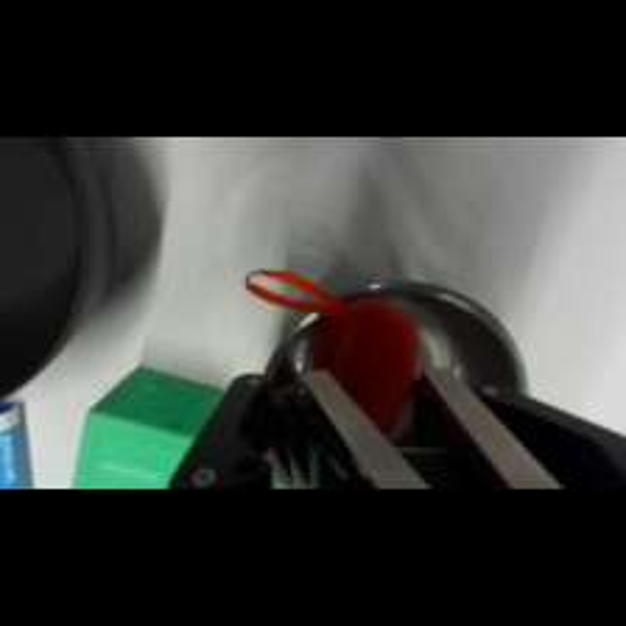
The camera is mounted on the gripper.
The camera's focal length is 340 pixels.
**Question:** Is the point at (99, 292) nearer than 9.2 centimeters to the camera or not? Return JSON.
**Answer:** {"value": false}

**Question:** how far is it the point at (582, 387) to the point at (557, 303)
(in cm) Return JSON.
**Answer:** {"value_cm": 5.8}

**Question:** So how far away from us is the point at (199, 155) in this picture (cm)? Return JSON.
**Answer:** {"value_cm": 17.1}

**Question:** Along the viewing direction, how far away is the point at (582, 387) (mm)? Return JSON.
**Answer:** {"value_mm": 205}

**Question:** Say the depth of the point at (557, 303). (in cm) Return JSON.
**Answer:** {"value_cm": 19.3}

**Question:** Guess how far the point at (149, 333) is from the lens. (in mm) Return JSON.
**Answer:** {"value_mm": 193}

